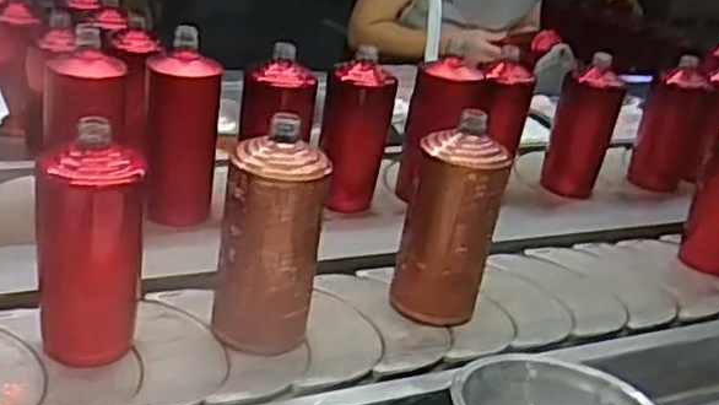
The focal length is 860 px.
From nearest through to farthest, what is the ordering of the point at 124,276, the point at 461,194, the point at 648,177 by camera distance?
1. the point at 124,276
2. the point at 461,194
3. the point at 648,177

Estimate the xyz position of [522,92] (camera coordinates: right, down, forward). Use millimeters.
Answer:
(216, -146, 1160)

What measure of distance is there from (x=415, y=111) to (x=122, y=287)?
55.9 cm

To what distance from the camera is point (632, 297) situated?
972 mm

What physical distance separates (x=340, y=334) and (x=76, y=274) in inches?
9.91

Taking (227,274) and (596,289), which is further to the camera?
(596,289)

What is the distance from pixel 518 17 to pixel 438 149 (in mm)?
1356

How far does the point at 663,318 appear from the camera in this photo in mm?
947

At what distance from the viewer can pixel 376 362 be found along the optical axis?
2.494 ft

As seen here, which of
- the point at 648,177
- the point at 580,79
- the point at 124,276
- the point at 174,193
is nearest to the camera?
the point at 124,276

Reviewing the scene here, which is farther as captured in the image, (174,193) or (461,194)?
(174,193)

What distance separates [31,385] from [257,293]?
19.4 centimetres

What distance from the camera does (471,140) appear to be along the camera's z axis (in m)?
0.820

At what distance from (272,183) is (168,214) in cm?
31.1

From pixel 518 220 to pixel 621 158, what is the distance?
0.324 metres

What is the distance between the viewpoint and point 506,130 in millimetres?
1161

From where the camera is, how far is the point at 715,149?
109.4 centimetres

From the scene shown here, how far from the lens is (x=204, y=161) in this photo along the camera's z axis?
953mm

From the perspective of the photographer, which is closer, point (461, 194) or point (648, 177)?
point (461, 194)

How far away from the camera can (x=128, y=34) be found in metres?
1.159

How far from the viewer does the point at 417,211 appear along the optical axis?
830 millimetres

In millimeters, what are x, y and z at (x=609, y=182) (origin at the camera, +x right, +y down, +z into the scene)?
(413, -33, 1452)

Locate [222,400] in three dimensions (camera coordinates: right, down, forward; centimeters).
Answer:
(-10.8, 15.6, 66.9)
